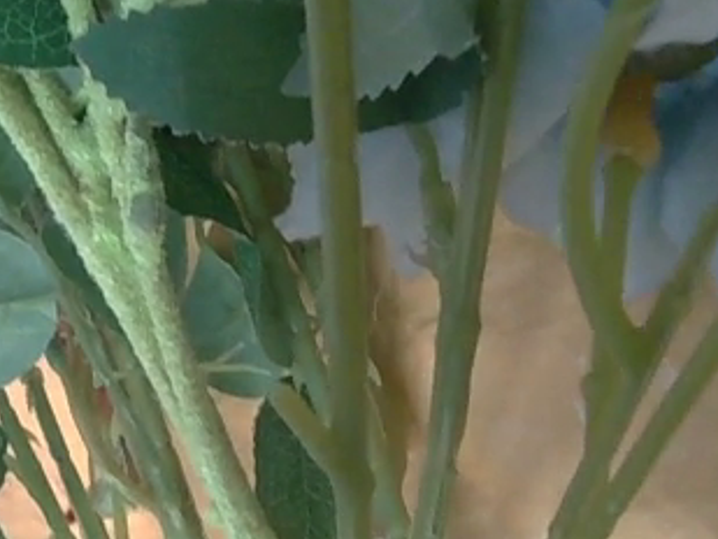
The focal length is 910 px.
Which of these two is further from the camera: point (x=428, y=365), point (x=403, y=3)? point (x=428, y=365)
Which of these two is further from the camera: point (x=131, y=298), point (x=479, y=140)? point (x=131, y=298)
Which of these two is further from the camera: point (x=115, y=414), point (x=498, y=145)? point (x=115, y=414)
